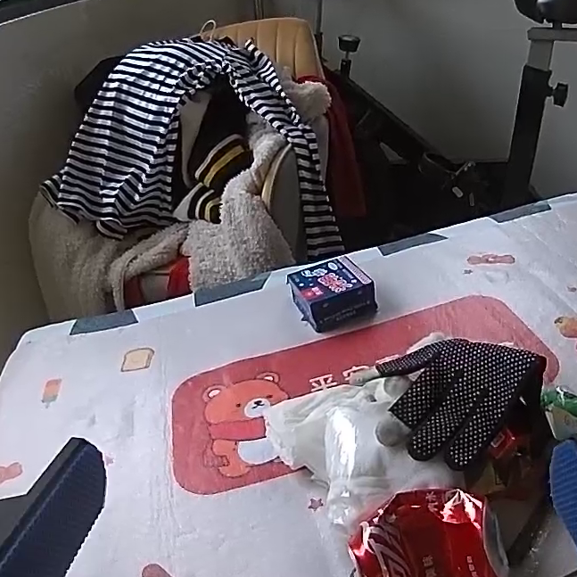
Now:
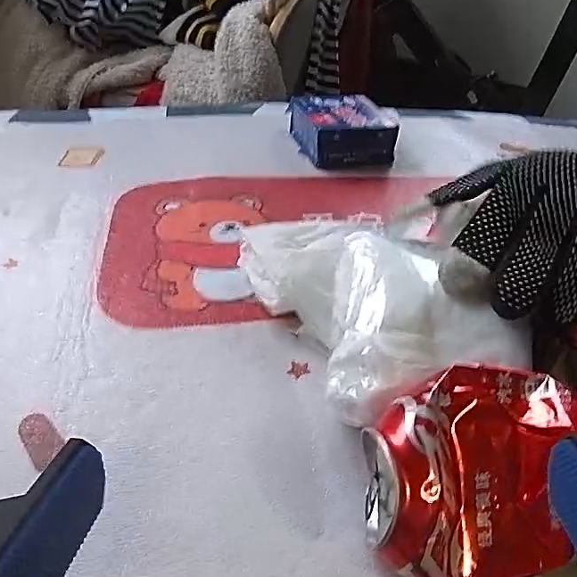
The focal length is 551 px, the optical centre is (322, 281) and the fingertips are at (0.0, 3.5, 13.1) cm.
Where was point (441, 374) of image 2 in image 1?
[387, 502]
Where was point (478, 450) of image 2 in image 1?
[421, 543]
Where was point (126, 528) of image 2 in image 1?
out of view
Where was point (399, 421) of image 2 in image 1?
[361, 537]
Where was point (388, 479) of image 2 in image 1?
[358, 573]
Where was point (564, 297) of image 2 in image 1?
[461, 448]
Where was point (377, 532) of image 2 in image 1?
out of view
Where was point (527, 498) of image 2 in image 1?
[457, 567]
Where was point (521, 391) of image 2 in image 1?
[443, 501]
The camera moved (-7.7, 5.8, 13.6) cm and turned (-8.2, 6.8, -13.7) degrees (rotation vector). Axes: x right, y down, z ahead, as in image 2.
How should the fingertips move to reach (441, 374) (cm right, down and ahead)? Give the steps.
Match in image 1: (387, 502)
Lens distortion: significant, but it mostly cancels in the depth
Without the rotation = (387, 502) rotated by (8.2, -6.8, 13.7) degrees = (278, 416)
Disparity in x = 278 - 441 = -163 px
Pixels from centre = 278 - 322 = -44 px
Depth = (focal length * move right - pixels from centre * move ahead) / disparity = (551 * (-7.7) - (-44) * 13.6) / (-163) = (-4242.7 - (-598.4)) / (-163) = -3644.3 / (-163) = 22.4 cm
Right of the camera: about 5.0 cm
Down from the camera: about 3.8 cm
Offset = (right, down, depth) - fingertips = (5.0, 3.8, 22.4) - (0.0, 3.5, 13.1) = (5.0, 0.3, 9.3) cm
Would closing now pinch that exact spot? no
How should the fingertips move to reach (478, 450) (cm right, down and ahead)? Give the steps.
Match in image 1: (421, 543)
Lens distortion: significant, but it mostly cancels in the depth
Without the rotation = (421, 543) rotated by (8.2, -6.8, 13.7) degrees = (300, 458)
Disparity in x = 300 - 478 = -178 px
Pixels from centre = 300 - 322 = -22 px
Depth = (focal length * move right - pixels from centre * move ahead) / disparity = (551 * (-7.7) - (-22) * 13.6) / (-178) = (-4242.7 - (-299.2)) / (-178) = -3943.5 / (-178) = 22.2 cm
Right of the camera: about 6.7 cm
Down from the camera: about 7.2 cm
Offset = (right, down, depth) - fingertips = (6.7, 7.2, 22.2) - (0.0, 3.5, 13.1) = (6.7, 3.7, 9.1) cm
Would closing now pinch that exact spot? no
